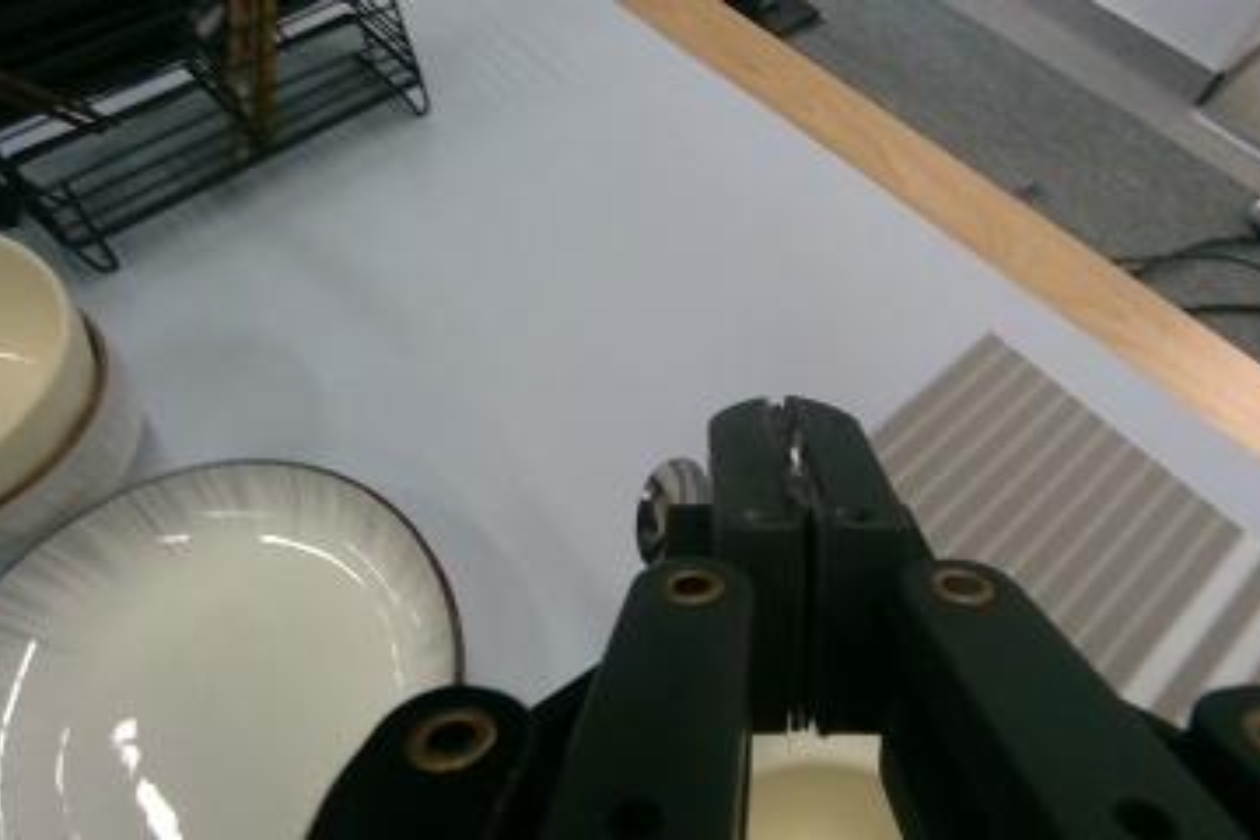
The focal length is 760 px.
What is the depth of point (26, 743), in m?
0.268
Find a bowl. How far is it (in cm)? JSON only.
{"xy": [8, 376], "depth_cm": 31.0}
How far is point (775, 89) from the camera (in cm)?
52.6
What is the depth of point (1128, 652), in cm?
32.3
